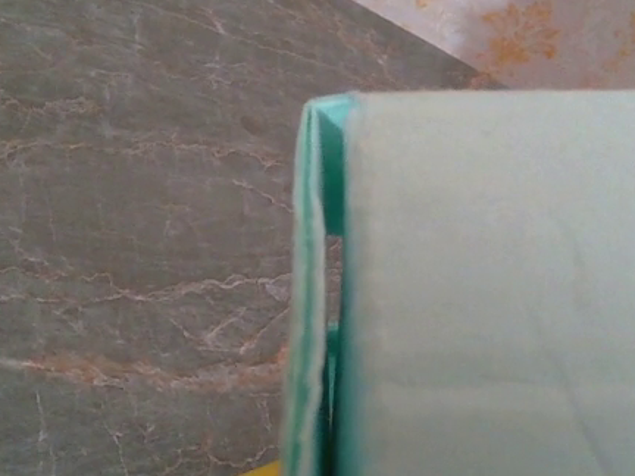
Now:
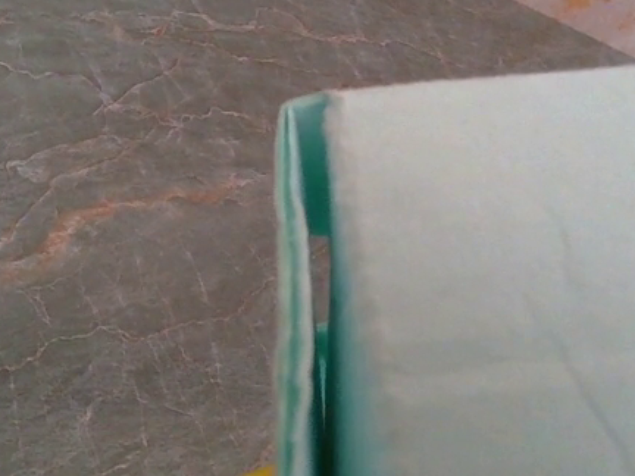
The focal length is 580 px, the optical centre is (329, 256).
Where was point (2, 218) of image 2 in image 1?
[248, 325]
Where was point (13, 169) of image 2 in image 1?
[263, 285]
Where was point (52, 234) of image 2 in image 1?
[284, 348]
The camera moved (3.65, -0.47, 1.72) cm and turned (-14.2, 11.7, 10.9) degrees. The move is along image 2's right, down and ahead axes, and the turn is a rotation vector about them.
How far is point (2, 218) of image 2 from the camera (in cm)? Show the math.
Same point in image 1: (248, 325)
Lens distortion: small
Without the rotation = (248, 325) rotated by (14.2, -11.7, -10.9) degrees = (124, 207)
Disparity in x = 124 - 2 = 122 px
Pixels from centre = 124 - 329 = -205 px
Depth = (focal length * move right - pixels from centre * move ahead) / disparity = (580 * 3.65 - (-205) * 1.72) / 122 = (2117 - (-352.6)) / 122 = 2469.6 / 122 = 20.2 cm
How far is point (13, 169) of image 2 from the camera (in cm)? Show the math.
Same point in image 1: (263, 285)
Lens distortion: small
Without the rotation = (263, 285) rotated by (14.2, -11.7, -10.9) degrees = (129, 163)
Disparity in x = 129 - 13 = 116 px
Pixels from centre = 129 - 329 = -200 px
Depth = (focal length * move right - pixels from centre * move ahead) / disparity = (580 * 3.65 - (-200) * 1.72) / 116 = (2117 - (-344)) / 116 = 2461 / 116 = 21.2 cm
